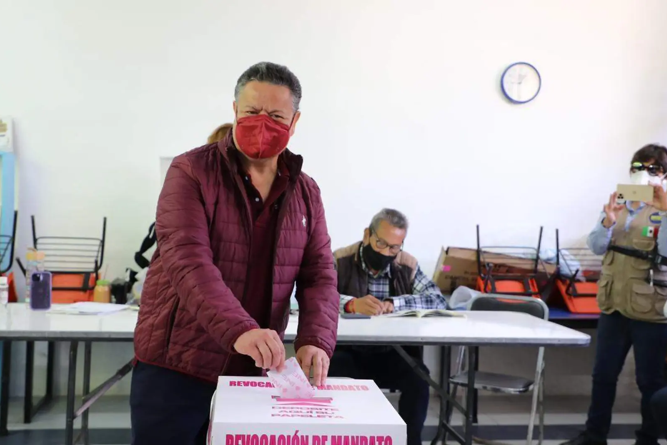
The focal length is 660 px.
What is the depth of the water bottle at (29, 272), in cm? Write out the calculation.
Opposite edges: (30, 247), (29, 302)
Physical size ≈ 31.1 cm
Size in the image = √((30 - 29)² + (302 - 247)²) = 55 px
Depth = focal length · physical size / size in the image = 660 · 31.1 / 55 = 373.2 cm
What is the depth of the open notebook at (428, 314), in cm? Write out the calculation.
Opposite edges: (383, 315), (464, 315)
Physical size ≈ 38.0 cm
Size in the image = 464 - 383 = 81 px
Depth = focal length · physical size / size in the image = 660 · 38.0 / 81 = 309.6 cm
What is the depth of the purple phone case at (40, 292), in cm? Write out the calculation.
Opposite edges: (41, 271), (40, 309)
Physical size ≈ 17.4 cm
Size in the image = √((41 - 40)² + (309 - 271)²) = 38 px
Depth = focal length · physical size / size in the image = 660 · 17.4 / 38 = 302.2 cm
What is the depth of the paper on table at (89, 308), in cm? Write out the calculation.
Opposite edges: (50, 308), (129, 308)
Physical size ≈ 35.1 cm
Size in the image = 129 - 50 = 79 px
Depth = focal length · physical size / size in the image = 660 · 35.1 / 79 = 293.2 cm
